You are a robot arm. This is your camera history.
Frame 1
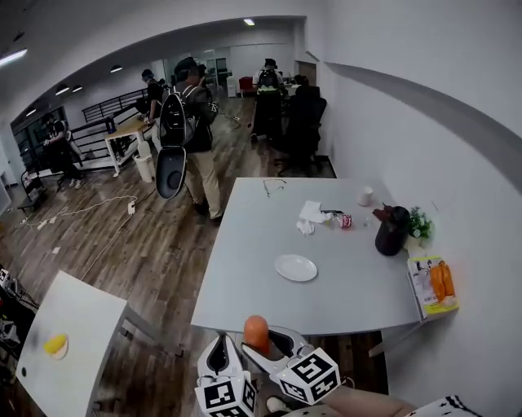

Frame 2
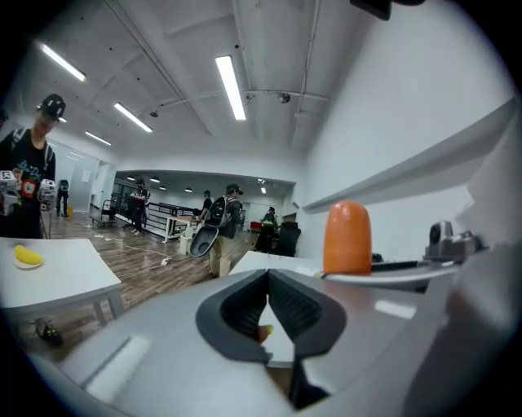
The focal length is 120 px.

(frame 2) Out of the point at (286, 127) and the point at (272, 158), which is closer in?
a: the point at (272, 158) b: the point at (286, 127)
b
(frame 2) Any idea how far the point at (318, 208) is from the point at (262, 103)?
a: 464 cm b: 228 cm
b
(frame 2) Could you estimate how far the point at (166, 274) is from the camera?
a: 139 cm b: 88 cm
a
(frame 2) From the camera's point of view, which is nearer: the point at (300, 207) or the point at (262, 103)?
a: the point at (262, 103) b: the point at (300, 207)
a
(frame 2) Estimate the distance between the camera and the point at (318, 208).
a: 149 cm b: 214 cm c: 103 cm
b
